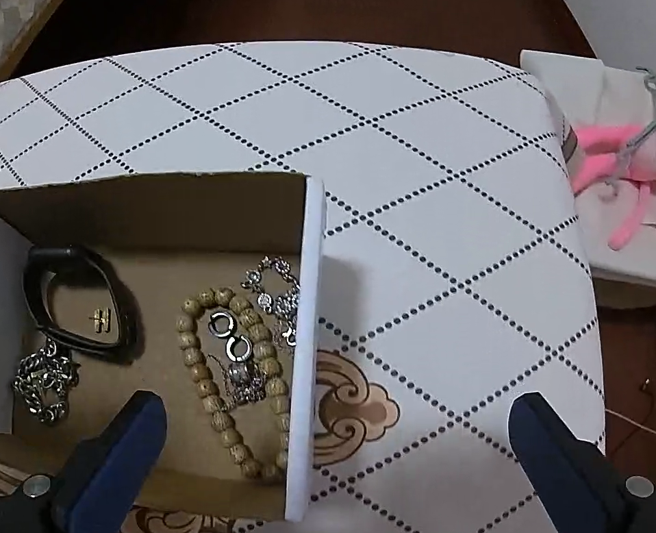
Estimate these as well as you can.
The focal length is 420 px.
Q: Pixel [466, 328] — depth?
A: 20.0 cm
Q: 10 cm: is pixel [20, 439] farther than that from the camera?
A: Yes
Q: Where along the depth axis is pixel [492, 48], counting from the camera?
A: 90.4 cm
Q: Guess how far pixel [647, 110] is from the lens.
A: 55.0 cm
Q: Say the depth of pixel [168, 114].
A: 25.1 cm
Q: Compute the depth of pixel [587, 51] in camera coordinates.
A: 82.2 cm
